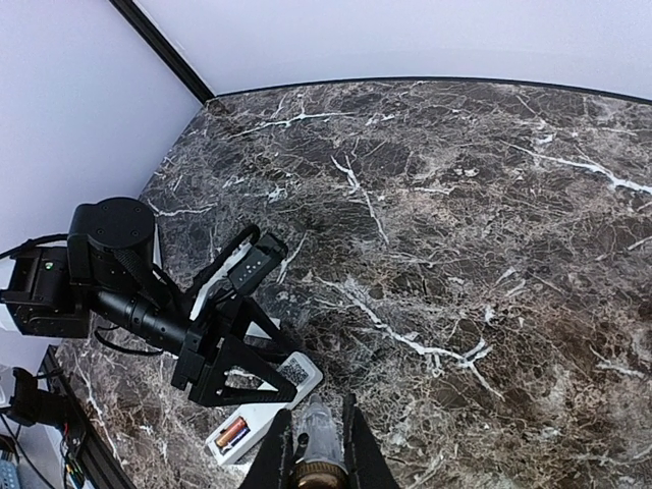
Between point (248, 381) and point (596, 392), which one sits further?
point (248, 381)

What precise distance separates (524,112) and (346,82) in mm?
318

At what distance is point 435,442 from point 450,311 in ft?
0.39

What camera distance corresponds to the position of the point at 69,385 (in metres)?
0.51

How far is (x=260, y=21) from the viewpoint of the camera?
535 mm

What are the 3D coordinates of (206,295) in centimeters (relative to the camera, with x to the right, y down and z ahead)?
(-8.9, 4.1, 27.2)

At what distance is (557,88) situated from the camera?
0.36 metres

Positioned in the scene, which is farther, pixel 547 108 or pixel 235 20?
pixel 235 20

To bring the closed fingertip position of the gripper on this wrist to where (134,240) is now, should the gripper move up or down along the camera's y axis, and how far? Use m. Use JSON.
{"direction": "up", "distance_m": 0.055}

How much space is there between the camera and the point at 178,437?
36.0 centimetres

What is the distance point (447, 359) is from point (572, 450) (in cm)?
14.1

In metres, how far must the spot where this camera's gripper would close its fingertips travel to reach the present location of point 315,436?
0.02

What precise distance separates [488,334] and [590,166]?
22.2 cm

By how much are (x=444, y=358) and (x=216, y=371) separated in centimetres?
19.4

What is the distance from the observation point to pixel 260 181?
51.9cm

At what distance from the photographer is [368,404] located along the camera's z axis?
0.29 metres

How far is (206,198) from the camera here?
0.56 metres

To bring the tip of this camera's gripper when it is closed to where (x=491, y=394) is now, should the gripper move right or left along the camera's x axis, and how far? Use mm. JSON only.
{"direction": "right", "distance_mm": 147}

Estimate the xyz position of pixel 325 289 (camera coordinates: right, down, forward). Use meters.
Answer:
(0.010, 0.048, 0.375)

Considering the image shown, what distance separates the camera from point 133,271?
241mm

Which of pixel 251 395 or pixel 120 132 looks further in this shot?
pixel 120 132

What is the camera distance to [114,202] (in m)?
0.25

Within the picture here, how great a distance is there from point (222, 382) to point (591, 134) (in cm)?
46.6

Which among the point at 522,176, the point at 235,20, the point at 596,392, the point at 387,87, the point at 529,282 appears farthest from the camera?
the point at 235,20

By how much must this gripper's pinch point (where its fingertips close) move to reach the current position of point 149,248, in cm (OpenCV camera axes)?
(-12.8, -5.0, 15.2)

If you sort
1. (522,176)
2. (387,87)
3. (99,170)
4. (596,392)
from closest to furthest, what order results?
1. (596,392)
2. (522,176)
3. (387,87)
4. (99,170)

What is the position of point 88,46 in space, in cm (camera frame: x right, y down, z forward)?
(-49.2, -42.8, 55.6)
